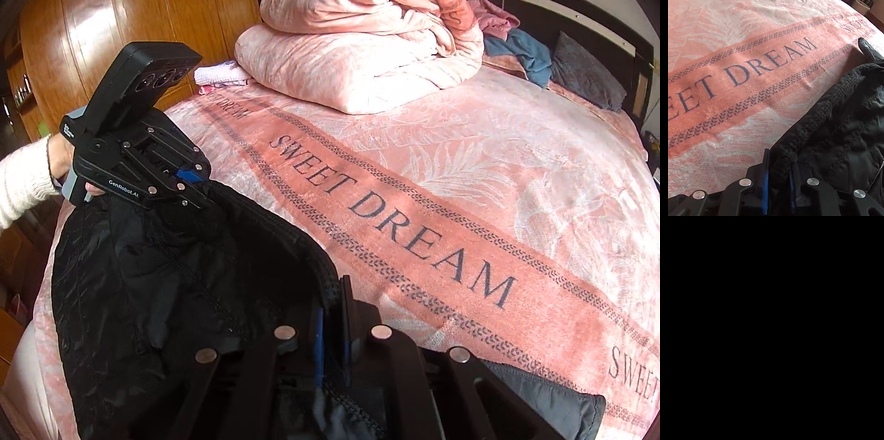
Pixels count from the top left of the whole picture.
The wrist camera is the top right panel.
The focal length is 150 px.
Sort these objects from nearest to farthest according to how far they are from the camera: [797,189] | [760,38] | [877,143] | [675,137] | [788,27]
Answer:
[797,189] → [675,137] → [877,143] → [760,38] → [788,27]

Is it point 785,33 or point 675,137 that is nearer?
point 675,137

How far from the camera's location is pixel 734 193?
66 mm

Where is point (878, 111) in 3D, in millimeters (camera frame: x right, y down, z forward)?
(190, 6, 236)

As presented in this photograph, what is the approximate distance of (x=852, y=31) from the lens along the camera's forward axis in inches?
16.15

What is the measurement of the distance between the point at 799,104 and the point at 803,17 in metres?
0.286

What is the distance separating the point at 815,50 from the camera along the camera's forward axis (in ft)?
1.013

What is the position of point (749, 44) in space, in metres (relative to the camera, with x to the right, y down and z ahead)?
(-0.052, -0.125, 0.279)

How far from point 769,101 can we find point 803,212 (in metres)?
0.179

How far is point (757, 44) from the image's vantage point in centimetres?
28.3

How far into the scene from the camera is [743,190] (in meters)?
0.069

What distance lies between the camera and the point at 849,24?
44.1cm

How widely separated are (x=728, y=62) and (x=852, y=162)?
0.255 m

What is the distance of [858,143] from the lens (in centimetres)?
20.3

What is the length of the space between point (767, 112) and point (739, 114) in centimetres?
4.1

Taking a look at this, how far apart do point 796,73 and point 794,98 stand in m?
0.051

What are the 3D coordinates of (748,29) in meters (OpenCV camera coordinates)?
(-0.060, -0.174, 0.300)

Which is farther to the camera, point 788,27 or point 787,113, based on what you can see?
point 788,27

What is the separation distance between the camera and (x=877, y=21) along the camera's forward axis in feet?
5.186

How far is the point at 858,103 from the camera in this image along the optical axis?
0.717 feet

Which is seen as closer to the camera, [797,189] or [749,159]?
[797,189]

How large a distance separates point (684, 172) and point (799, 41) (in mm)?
324

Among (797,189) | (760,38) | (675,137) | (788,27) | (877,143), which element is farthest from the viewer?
(788,27)
